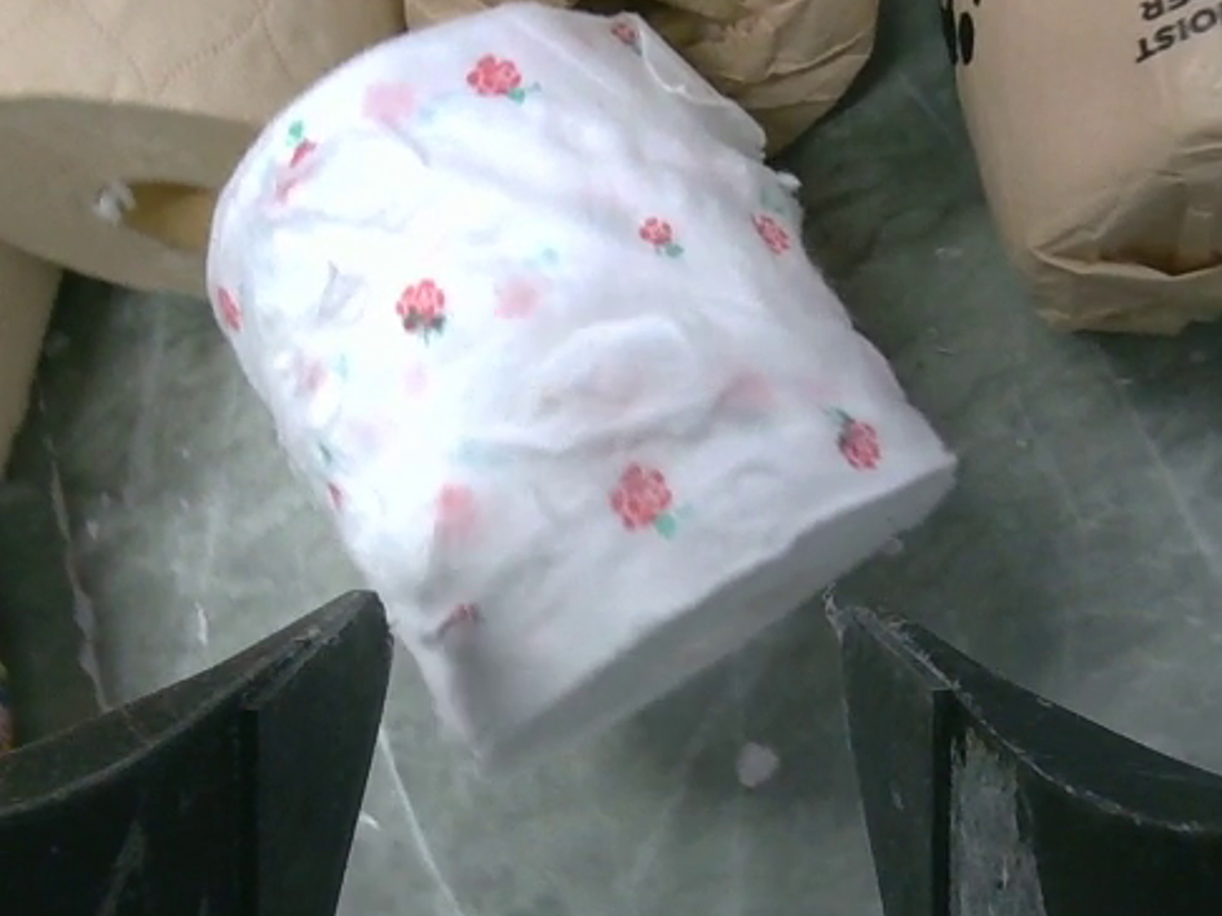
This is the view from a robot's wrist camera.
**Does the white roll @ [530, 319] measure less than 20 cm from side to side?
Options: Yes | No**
Yes

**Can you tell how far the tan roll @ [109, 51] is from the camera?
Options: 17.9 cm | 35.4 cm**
17.9 cm

